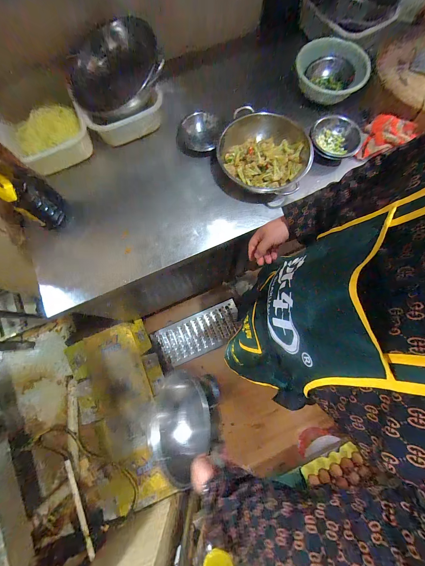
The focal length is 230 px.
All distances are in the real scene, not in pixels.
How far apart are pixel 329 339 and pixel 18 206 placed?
2.728 ft

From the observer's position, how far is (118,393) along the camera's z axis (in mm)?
1216

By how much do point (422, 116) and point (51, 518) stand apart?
2107mm

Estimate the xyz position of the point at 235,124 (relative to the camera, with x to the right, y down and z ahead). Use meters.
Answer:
(0.076, -0.526, 0.741)

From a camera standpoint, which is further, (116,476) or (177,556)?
(116,476)

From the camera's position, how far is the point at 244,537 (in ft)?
1.061

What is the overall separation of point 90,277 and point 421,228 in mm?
1039

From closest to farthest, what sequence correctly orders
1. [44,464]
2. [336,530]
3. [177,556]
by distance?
1. [336,530]
2. [177,556]
3. [44,464]

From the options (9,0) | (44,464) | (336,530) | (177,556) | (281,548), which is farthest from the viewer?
(44,464)

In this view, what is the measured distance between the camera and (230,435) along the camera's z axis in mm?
1252

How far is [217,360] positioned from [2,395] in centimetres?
121.9

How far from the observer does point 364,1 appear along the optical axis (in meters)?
0.821

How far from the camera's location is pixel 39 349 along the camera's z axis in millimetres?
1434

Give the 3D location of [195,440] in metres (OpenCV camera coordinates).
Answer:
(-0.049, 0.457, 0.657)

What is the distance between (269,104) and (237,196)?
2.170 feet

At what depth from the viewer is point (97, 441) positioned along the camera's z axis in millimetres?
1177

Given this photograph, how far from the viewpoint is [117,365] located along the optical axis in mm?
1275

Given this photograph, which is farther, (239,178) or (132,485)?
(132,485)

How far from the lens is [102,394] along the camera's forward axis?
121.3 centimetres

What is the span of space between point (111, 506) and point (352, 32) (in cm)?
227.8

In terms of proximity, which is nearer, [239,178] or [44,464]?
[239,178]

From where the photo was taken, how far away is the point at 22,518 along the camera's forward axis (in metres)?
0.938

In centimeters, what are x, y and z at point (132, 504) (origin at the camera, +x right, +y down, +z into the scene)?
(-38.1, 105.3, 107.7)
